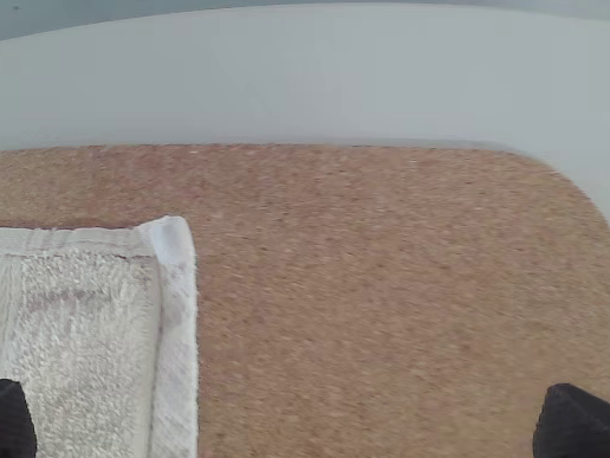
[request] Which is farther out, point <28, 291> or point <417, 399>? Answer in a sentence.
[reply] I think point <28, 291>.
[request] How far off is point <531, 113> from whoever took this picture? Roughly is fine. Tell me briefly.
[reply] 194 mm from the camera.
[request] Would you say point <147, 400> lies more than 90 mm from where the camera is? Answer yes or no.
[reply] Yes
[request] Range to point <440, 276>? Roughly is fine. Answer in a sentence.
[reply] The depth is 178 mm.
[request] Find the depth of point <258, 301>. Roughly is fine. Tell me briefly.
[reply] Somewhere near 183 mm.
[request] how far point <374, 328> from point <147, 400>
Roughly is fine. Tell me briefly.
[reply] Best guess: 68 mm.
